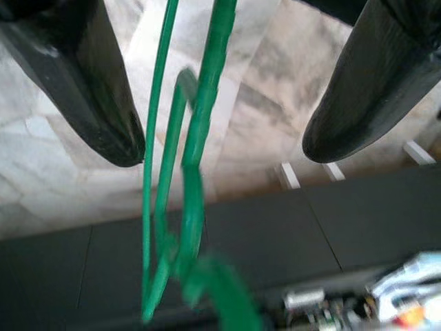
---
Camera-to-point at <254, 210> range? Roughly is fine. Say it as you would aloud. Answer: Ninety-two centimetres.
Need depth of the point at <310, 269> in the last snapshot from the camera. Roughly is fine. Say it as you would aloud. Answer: Eighty centimetres.
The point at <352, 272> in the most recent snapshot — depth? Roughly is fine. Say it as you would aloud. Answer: Seventy-nine centimetres.
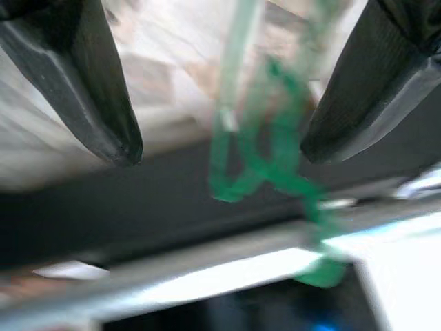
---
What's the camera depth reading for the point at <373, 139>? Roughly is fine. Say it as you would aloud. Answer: Eight centimetres.
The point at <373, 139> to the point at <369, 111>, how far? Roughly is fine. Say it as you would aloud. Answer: One centimetre.
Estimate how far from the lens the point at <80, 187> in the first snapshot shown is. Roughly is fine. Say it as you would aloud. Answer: One hundred nine centimetres.
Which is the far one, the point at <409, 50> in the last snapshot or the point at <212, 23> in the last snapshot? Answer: The point at <212, 23> in the last snapshot.
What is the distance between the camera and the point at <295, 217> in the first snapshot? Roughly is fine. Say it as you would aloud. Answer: Eighty-nine centimetres.
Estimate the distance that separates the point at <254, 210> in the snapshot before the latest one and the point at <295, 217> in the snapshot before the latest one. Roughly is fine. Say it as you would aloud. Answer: Fourteen centimetres.
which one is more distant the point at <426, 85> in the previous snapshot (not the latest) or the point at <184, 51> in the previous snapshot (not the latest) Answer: The point at <184, 51> in the previous snapshot (not the latest).
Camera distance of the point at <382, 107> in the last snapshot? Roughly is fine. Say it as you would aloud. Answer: Seven centimetres.
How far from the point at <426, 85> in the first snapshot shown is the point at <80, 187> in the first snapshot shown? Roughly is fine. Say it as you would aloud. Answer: One hundred twenty centimetres.
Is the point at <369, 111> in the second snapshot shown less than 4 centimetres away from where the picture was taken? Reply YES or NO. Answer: NO.
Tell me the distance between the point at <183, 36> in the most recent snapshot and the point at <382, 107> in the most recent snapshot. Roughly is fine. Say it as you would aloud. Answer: Ninety-four centimetres.
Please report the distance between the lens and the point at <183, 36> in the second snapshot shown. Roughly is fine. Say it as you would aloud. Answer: Eighty-nine centimetres.
